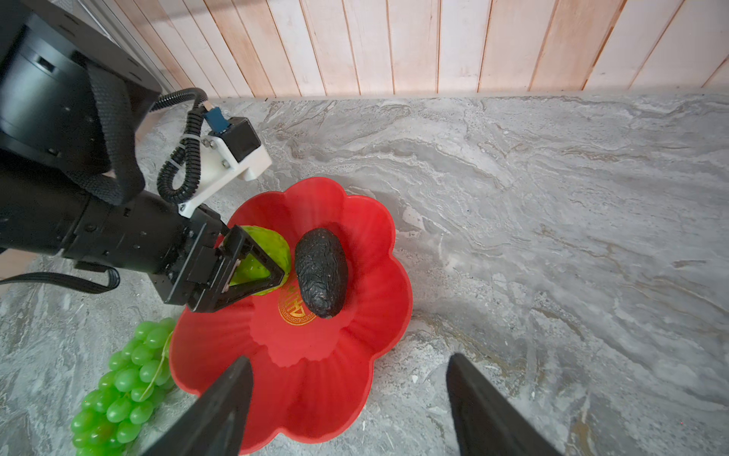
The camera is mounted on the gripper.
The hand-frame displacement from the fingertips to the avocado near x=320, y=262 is 2.4 cm left, 5.9 cm down and 14.9 cm forward.
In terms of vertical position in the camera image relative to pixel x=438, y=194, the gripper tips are further down.
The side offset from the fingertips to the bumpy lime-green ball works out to 8.9 cm left.
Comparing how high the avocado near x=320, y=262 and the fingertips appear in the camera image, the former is higher.
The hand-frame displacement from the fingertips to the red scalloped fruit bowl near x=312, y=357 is 3.2 cm left, 14.4 cm down and 11.4 cm forward.
